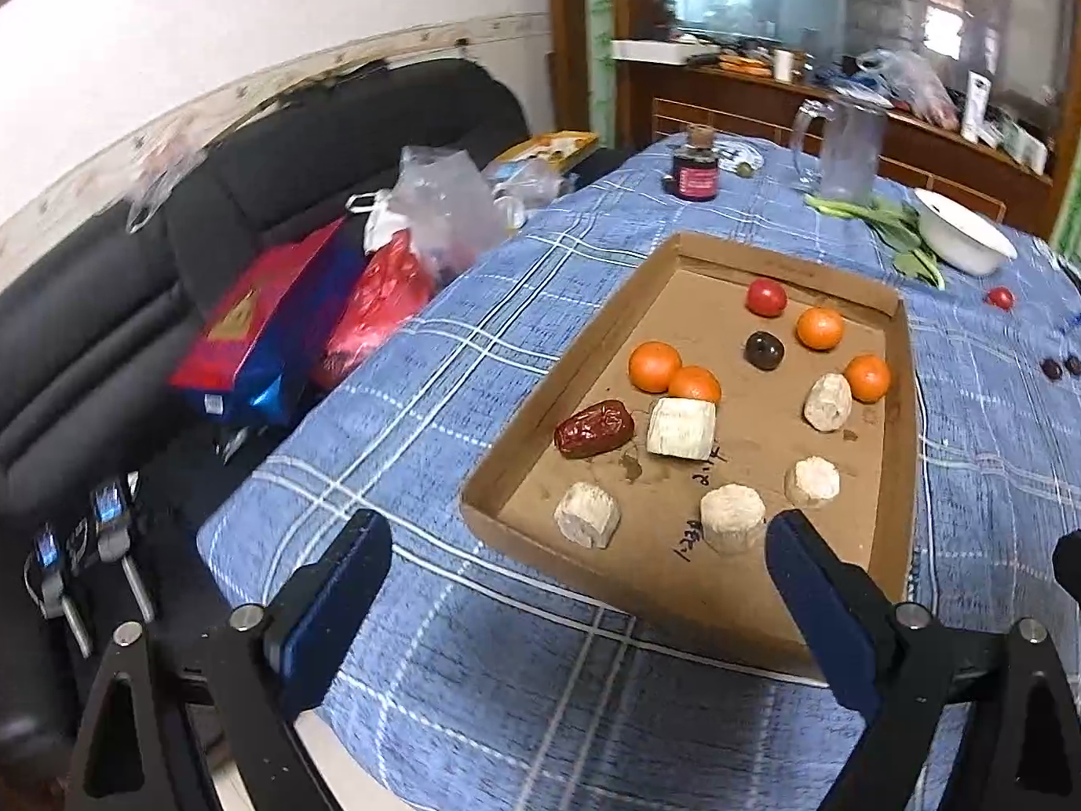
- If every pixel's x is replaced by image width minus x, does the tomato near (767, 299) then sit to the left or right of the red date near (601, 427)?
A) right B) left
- B
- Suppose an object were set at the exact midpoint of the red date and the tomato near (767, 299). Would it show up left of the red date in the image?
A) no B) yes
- A
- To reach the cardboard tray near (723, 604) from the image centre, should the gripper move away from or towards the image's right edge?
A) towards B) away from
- A
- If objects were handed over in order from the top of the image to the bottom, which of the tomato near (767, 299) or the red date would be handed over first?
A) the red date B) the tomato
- B
